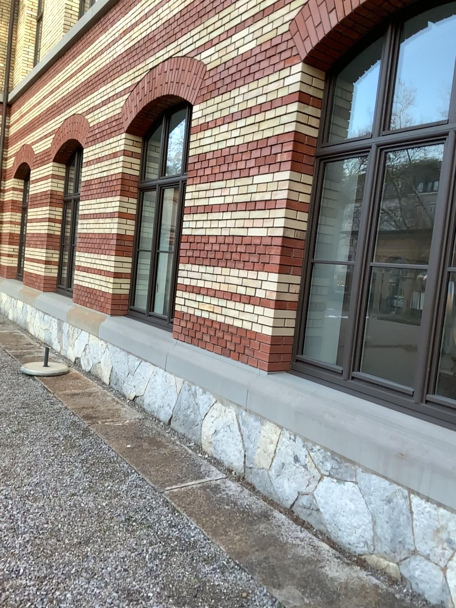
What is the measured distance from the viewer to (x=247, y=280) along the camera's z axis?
4137 millimetres

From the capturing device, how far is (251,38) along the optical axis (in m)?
4.23

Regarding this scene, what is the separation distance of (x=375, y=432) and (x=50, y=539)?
1951 millimetres

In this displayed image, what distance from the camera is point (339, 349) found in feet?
12.1

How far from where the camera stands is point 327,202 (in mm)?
4152

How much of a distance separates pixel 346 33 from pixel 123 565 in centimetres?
368

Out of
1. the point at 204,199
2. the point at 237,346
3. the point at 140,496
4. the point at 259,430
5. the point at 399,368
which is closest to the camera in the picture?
the point at 399,368

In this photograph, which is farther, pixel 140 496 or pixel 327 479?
pixel 140 496

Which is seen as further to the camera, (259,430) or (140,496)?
(259,430)

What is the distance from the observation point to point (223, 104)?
4574 mm

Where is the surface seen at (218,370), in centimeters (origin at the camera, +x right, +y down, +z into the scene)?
(-7, 62, 429)

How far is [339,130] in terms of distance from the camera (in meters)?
4.19

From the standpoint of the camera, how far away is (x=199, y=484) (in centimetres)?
372

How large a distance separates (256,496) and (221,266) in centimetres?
192

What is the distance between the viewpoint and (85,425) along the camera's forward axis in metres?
4.77

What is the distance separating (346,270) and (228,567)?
240cm

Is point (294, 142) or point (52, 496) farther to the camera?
point (294, 142)

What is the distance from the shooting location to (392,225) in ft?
11.1

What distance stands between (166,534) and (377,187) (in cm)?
261

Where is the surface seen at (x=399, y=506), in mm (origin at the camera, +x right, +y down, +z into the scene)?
(928, 1126, 2719)

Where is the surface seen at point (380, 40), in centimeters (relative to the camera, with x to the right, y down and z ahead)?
(109, -183, 359)

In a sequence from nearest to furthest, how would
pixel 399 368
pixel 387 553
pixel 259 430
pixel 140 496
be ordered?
pixel 387 553
pixel 399 368
pixel 140 496
pixel 259 430

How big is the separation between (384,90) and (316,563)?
299 centimetres
